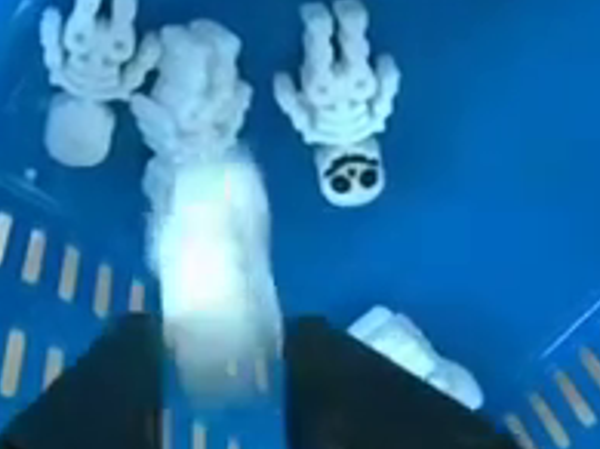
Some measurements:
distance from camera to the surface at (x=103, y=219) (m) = 0.180
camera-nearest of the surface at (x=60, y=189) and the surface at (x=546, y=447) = surface at (x=60, y=189)
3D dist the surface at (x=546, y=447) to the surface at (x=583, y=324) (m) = 0.025
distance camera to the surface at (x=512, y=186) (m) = 0.191
